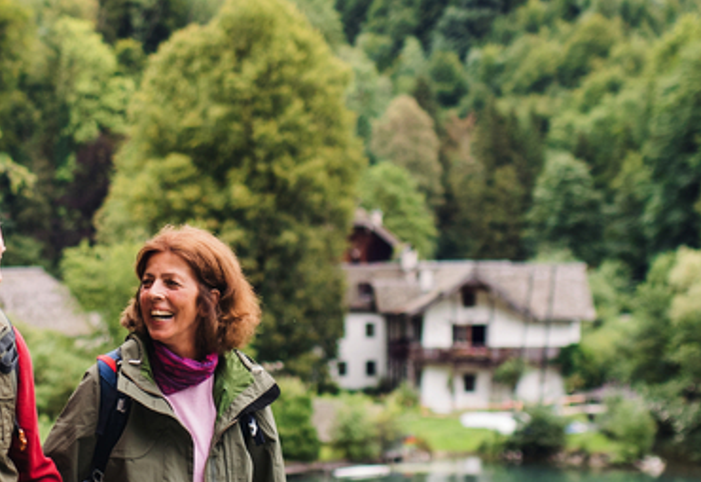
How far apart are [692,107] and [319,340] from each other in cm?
4570

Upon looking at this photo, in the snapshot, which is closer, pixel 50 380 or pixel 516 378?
pixel 50 380

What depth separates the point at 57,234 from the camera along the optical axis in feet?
189

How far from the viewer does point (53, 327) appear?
3887 cm

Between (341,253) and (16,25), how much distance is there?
27751 millimetres

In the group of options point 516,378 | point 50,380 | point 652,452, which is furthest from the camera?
point 516,378

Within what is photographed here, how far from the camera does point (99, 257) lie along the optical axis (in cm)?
3412

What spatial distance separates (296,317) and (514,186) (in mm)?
40802

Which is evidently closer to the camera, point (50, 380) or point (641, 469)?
point (50, 380)

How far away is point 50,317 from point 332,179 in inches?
434

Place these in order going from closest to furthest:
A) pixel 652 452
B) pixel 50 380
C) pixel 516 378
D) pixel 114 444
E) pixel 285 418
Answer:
pixel 114 444, pixel 50 380, pixel 285 418, pixel 652 452, pixel 516 378

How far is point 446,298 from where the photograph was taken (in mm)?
50724

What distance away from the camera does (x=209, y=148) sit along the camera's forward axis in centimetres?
3600

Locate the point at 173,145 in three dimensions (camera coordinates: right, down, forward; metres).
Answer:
(-5.61, -3.02, 36.63)

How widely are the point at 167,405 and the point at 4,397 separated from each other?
425 mm

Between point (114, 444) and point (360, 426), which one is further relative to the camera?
point (360, 426)

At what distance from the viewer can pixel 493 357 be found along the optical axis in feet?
164

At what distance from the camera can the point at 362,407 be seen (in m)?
37.5

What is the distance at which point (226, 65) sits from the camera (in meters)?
36.7

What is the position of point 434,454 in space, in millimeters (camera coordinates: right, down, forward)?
(2762, 7023, 38310)

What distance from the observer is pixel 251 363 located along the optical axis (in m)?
3.31

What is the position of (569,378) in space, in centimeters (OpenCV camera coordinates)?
(952, 599, 5091)

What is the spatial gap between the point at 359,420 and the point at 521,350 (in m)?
15.8
